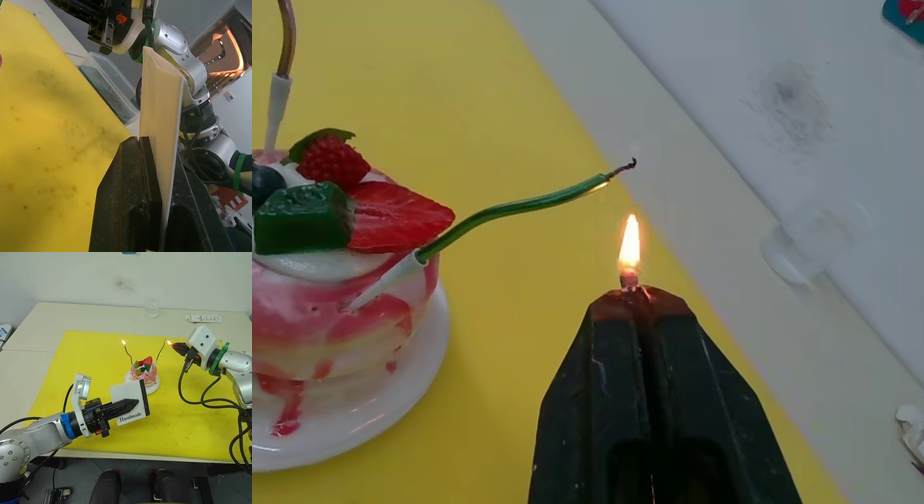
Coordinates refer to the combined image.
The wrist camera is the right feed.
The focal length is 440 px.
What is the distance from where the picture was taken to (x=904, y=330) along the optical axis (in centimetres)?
48.0

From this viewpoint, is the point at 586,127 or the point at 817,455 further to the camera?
the point at 586,127

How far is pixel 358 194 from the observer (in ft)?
0.478

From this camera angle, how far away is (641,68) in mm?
654

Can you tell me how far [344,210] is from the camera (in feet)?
0.438

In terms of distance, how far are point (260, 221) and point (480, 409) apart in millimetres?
121

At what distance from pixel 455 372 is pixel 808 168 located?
494 millimetres

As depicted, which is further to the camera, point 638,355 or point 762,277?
point 762,277

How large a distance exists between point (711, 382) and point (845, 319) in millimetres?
502

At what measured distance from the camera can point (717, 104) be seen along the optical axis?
0.607m

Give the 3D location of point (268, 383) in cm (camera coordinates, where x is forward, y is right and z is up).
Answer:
(14.1, -10.4, -4.3)

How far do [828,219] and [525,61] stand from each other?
353 millimetres

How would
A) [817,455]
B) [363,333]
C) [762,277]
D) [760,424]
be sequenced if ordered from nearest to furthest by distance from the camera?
1. [760,424]
2. [363,333]
3. [817,455]
4. [762,277]

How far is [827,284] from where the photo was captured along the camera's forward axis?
0.517m

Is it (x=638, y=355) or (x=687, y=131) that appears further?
(x=687, y=131)

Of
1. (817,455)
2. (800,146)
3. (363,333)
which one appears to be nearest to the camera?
(363,333)

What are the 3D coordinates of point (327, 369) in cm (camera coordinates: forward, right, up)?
(13.9, -8.4, -3.8)

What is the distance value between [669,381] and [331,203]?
4.40 inches

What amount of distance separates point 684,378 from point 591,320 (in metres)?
0.019

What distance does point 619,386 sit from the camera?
0.209 ft

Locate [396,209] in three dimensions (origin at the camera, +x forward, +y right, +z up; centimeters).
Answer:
(14.5, -6.4, 1.4)

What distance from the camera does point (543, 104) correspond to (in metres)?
0.406

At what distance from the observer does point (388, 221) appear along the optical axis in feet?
0.462
